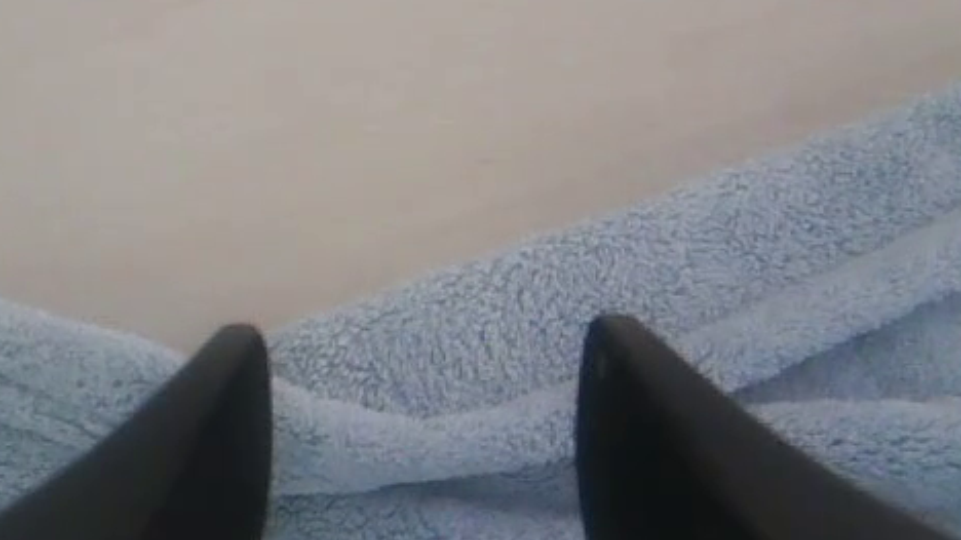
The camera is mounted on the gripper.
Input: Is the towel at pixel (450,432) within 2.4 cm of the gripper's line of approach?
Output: No.
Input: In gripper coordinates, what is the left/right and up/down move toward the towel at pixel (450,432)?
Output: 0.4 cm to the right, 5.7 cm down.
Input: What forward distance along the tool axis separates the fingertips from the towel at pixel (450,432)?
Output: 8.2 cm.
